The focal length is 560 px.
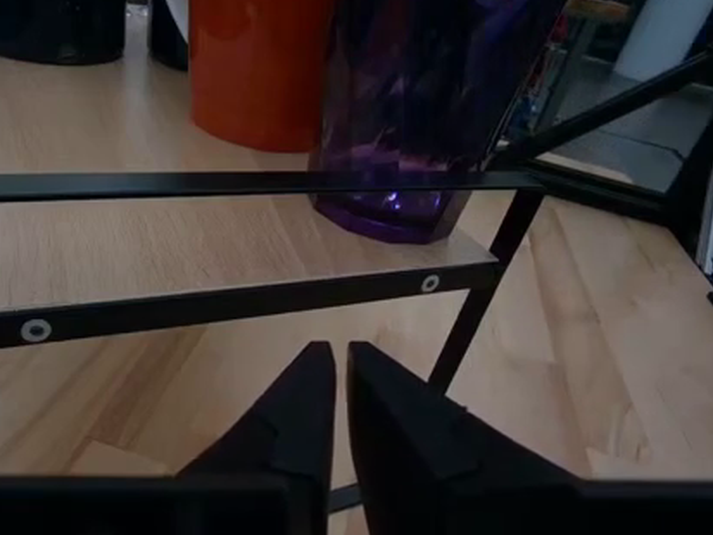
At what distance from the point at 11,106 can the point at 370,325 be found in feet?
0.884

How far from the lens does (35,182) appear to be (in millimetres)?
123

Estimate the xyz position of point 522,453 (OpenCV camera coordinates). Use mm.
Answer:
(19, 21, 66)

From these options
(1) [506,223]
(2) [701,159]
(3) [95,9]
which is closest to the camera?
(1) [506,223]

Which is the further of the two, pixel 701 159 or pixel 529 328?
pixel 701 159

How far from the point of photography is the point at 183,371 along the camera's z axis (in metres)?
0.335

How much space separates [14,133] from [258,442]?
8.45 inches

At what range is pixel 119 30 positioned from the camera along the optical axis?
315mm

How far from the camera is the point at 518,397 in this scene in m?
0.397

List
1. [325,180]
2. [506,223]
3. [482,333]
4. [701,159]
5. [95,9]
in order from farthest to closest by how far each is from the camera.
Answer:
[701,159] → [482,333] → [95,9] → [506,223] → [325,180]

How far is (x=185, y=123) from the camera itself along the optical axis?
0.267m

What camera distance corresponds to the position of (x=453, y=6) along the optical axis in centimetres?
16.6

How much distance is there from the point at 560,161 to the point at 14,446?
74.4 cm

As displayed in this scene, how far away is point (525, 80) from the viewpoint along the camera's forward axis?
0.629 ft

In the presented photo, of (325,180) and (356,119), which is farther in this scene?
(356,119)

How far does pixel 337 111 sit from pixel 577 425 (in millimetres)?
292

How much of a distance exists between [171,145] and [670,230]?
689 mm

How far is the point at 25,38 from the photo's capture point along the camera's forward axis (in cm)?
28.4

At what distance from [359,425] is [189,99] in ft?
0.820

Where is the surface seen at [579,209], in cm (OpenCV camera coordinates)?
(27.6, -7.2, 73.2)

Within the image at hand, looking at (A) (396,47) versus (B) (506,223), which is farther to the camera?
(B) (506,223)

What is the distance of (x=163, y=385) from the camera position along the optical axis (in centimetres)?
32.2

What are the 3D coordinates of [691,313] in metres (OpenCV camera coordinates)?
(0.318, 0.044, 0.568)
